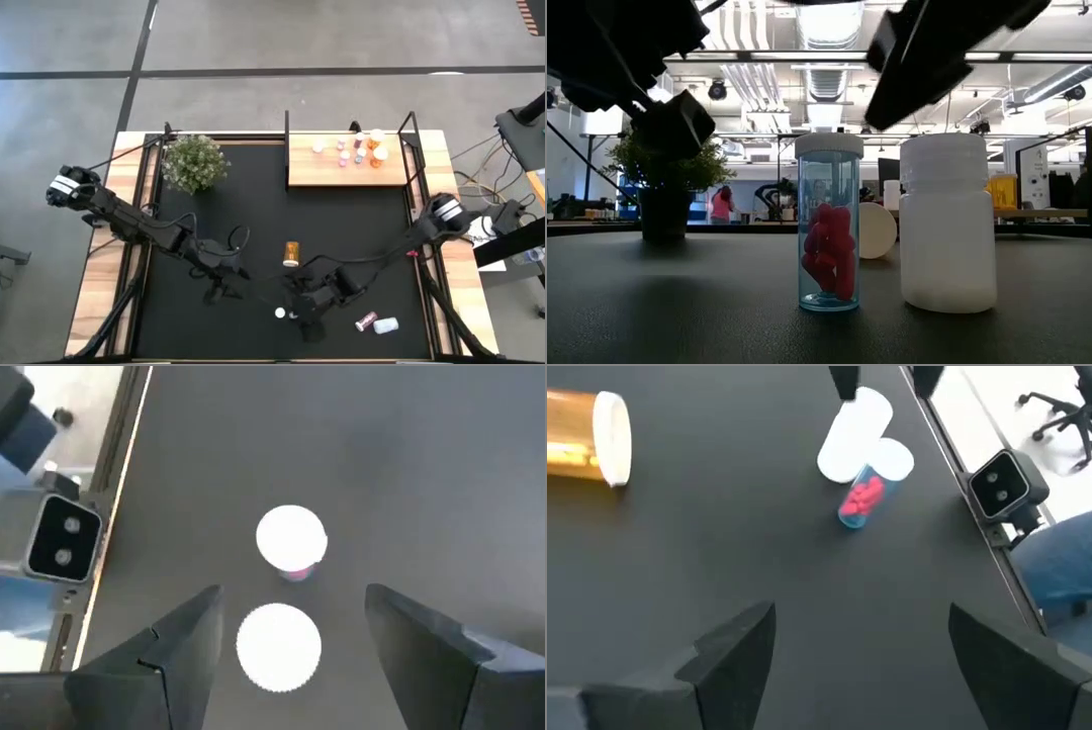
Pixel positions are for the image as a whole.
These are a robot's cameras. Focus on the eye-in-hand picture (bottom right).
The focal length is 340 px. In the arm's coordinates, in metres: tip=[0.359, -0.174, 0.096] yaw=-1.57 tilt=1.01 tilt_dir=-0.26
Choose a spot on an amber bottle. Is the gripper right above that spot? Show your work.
Amber bottle: pixel (562, 437)
Going straight down, the gripper lands at: (794, 679)
Error right in the picture ~ -0.136 m
Error up in the picture ~ 0.100 m
Picture right, in the arm's axes = (cos(yaw), sin(yaw)) = (cos(-1.57), sin(-1.57)) = (0.001, -1.000)
Picture up, in the arm's axes = (-sin(yaw), cos(yaw)) = (1.000, 0.001)
Move = error right * picture right + error up * picture up = -0.136 * (0.001, -1.000) + 0.100 * (1.000, 0.001) = (0.100, 0.136) m
Goal = tip + move = (0.359, -0.174) + (0.100, 0.136) = (0.459, -0.038) m
Distance to move = sqrt(0.100**2 + 0.136**2) = 0.169 m
Lined up (within 0.02 m)? 0.169 >= 0.02, so no
